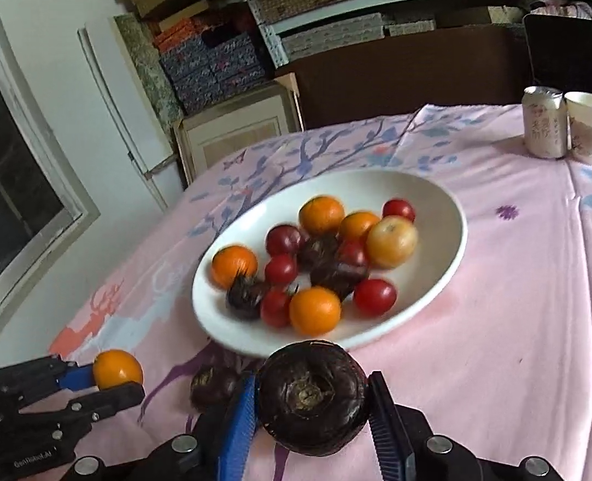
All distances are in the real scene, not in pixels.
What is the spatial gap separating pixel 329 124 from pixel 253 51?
48.8 centimetres

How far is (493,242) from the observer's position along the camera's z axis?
0.266 m

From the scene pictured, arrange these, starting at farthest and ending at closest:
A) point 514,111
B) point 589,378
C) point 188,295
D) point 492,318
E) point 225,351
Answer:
point 514,111 → point 188,295 → point 225,351 → point 492,318 → point 589,378

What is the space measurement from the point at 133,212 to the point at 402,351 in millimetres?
1452

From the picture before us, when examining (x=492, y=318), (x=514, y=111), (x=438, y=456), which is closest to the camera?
(x=438, y=456)

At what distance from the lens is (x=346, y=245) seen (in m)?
0.280

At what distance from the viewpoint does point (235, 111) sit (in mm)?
1345

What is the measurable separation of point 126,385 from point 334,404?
0.158 meters

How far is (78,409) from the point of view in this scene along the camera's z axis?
0.505 feet

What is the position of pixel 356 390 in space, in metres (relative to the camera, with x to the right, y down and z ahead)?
(0.019, 0.048, 0.100)

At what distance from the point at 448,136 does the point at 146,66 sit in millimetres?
1509

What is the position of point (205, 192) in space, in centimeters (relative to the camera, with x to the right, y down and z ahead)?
(-17.2, -9.6, 62.7)

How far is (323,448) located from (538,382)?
0.152 m

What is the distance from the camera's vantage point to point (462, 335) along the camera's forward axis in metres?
0.206

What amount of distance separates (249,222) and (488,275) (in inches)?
10.42

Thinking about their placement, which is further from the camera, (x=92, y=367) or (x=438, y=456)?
(x=92, y=367)

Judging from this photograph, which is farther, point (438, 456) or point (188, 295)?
point (188, 295)

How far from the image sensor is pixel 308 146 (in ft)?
2.054

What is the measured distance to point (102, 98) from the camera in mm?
1234

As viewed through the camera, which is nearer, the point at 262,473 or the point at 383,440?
the point at 383,440

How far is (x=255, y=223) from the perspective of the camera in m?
0.396

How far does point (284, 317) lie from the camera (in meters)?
0.251

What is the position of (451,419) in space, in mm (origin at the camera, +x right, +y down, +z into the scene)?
(92, 102, 161)
